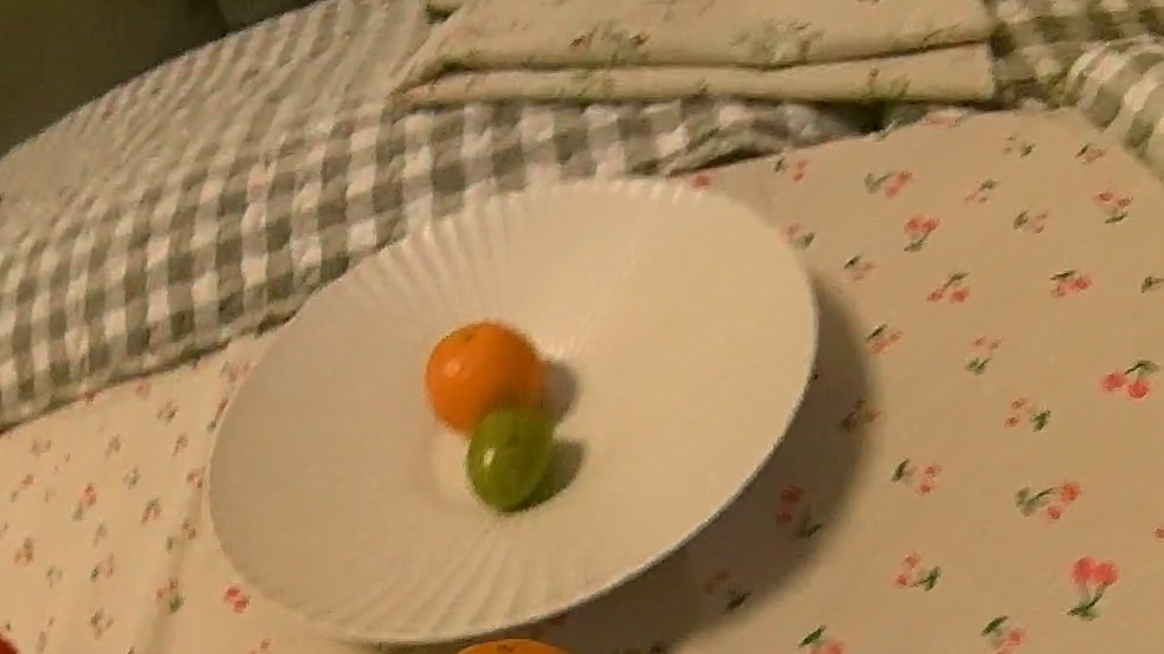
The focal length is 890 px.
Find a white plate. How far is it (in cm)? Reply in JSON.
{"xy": [672, 311], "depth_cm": 30.9}
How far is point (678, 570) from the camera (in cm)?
25.6
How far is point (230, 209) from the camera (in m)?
0.451
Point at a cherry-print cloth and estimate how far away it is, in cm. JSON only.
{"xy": [1059, 509], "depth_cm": 21.0}
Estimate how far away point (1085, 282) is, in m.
0.243
